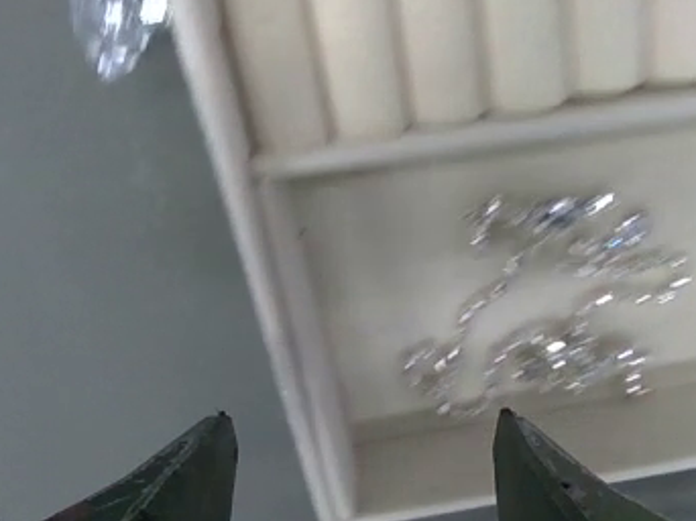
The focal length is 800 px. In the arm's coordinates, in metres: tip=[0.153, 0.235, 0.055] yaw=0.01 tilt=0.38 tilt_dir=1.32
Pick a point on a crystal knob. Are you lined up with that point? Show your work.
Crystal knob: at (121, 17)
Where the gripper would land: (347, 322)
Gap right in the image ≈ -0.042 m
Gap up in the image ≈ 0.067 m
Image right, in the arm's axes = (cos(yaw), sin(yaw)) = (cos(0.01), sin(0.01)) = (1.000, 0.010)
Image up, in the arm's axes = (-sin(yaw), cos(yaw)) = (-0.010, 1.000)
Move = gap right × image right + gap up × image up = -0.042 × (1.000, 0.010) + 0.067 × (-0.010, 1.000) = (-0.043, 0.067) m
New position = tip + move = (0.153, 0.235) + (-0.043, 0.067) = (0.110, 0.302) m
Length of the move = √((-0.043)² + 0.067²) = 0.080 m
Lined up (within 0.02 m)? 0.080 ≥ 0.02, so no
